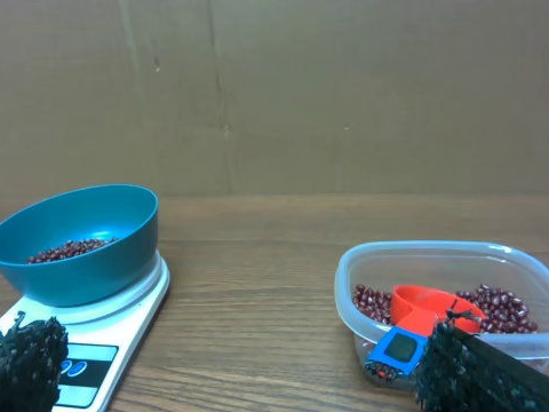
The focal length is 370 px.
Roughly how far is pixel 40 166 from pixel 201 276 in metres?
0.473

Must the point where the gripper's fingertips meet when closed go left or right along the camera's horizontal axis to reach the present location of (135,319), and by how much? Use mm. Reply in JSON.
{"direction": "left", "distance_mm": 126}

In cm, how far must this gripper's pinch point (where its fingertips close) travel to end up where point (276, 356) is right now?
25.3

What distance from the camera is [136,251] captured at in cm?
34.3

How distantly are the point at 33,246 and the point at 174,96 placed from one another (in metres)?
0.315

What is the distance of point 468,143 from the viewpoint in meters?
0.562

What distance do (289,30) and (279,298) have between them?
37.0 cm

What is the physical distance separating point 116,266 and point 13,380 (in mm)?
275

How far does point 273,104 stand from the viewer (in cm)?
57.6

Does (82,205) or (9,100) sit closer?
(82,205)

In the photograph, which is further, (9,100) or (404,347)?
(9,100)

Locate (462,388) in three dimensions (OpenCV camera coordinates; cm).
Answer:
(4.1, 4.0, 8.4)

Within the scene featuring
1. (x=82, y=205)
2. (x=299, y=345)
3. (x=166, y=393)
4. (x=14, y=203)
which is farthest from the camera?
(x=14, y=203)

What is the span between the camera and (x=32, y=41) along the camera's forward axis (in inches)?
22.99

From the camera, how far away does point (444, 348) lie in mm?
91

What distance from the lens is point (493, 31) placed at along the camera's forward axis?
495 mm

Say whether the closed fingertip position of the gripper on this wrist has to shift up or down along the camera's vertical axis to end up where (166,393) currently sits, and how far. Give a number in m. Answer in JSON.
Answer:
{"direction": "down", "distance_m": 0.119}

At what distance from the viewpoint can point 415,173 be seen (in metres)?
0.592

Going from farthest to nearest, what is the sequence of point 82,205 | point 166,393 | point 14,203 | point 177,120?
point 14,203 > point 177,120 > point 82,205 > point 166,393

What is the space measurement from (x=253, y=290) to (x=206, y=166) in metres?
0.294

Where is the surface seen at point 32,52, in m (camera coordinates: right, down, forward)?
(-0.407, -0.259, 0.591)

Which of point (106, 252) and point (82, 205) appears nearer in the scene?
point (106, 252)

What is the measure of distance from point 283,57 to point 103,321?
0.421 meters

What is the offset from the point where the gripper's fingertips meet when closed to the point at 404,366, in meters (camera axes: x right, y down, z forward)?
(0.075, 0.050, 0.106)

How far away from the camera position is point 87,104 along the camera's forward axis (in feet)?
2.030

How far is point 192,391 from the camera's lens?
11.73 inches

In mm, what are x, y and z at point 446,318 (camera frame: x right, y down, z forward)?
(125, 82, 279)
